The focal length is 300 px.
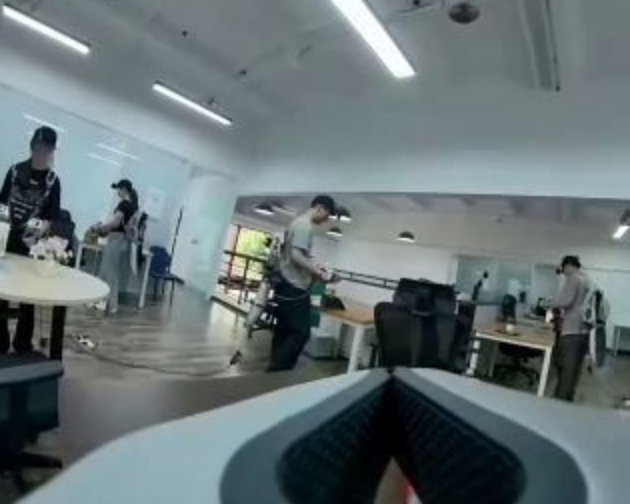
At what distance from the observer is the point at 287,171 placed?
5.02 meters

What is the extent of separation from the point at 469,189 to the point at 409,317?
2036 mm

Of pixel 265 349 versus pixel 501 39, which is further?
pixel 265 349

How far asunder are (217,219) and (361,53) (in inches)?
153.42

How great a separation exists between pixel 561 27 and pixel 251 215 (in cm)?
553.7

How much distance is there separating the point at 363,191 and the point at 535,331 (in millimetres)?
2727

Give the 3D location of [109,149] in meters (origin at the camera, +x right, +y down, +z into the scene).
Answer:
(-3.242, -1.498, 4.255)

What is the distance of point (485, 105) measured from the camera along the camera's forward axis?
2.81 m

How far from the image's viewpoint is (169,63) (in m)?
4.18

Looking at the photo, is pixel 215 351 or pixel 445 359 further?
pixel 215 351

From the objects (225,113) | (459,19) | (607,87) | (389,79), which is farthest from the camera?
(225,113)

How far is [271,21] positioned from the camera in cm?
300.1

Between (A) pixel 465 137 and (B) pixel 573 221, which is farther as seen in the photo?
(B) pixel 573 221

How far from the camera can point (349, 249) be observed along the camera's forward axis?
232.71 inches

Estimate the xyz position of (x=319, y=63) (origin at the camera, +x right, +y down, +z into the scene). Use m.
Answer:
(-0.032, -2.502, 3.599)

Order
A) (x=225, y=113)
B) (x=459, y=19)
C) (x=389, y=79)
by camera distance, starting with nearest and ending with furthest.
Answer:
(x=459, y=19) → (x=389, y=79) → (x=225, y=113)

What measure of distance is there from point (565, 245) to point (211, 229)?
6290 mm

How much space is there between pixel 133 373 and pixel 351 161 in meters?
3.48

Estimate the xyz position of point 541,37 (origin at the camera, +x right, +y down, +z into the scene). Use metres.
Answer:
(1.869, -1.870, 1.743)

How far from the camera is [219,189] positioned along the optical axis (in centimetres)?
575.0

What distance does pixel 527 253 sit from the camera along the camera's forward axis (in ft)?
13.74

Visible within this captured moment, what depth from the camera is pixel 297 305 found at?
253.3cm

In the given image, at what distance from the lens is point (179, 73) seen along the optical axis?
442.9 centimetres
